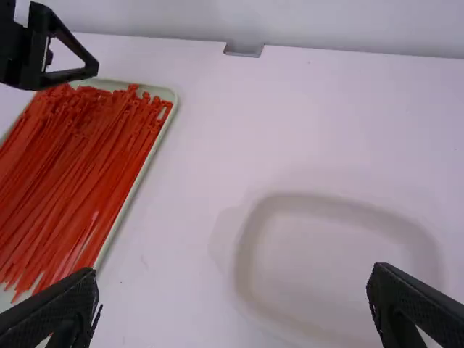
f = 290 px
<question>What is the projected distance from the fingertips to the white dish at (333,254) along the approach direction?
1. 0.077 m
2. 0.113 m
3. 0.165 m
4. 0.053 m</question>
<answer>3.</answer>
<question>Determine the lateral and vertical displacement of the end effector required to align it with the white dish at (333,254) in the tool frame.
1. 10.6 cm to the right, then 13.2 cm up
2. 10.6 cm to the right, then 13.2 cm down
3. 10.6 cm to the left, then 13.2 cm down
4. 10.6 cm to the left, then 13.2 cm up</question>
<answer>2.</answer>
